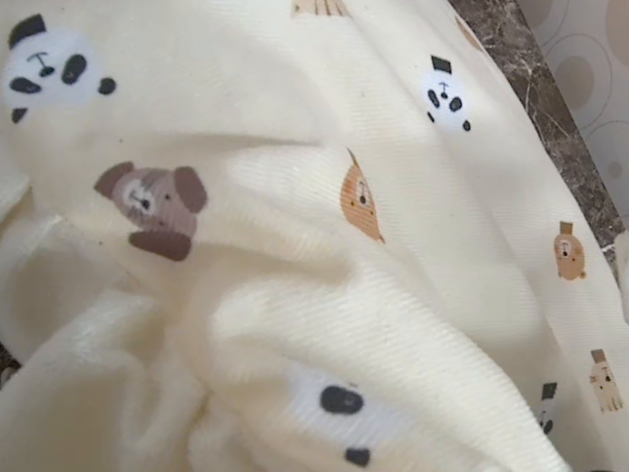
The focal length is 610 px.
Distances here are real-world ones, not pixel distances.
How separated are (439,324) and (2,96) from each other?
0.479ft

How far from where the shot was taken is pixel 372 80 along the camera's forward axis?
21.6 centimetres

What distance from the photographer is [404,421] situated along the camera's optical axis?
112 millimetres

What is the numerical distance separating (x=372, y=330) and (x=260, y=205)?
43 millimetres

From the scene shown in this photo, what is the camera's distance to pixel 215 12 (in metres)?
0.199

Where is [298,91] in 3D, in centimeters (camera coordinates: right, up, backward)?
(-0.3, 4.1, -19.8)

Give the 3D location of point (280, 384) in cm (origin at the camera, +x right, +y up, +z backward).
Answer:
(-0.5, -2.6, -11.7)

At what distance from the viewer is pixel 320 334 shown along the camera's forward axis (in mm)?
125

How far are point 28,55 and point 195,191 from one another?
0.083m

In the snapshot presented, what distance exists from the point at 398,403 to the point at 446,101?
0.161m

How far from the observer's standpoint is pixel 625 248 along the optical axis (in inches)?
6.46

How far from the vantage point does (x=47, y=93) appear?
198 mm

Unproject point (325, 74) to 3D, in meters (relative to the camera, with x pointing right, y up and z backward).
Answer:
(0.006, 0.048, -0.206)

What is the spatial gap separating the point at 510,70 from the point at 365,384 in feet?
1.815

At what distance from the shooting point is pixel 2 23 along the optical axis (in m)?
0.219

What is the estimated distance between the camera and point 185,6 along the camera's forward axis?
0.650 feet

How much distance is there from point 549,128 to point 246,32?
0.475 m

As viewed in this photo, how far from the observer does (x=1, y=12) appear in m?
0.221
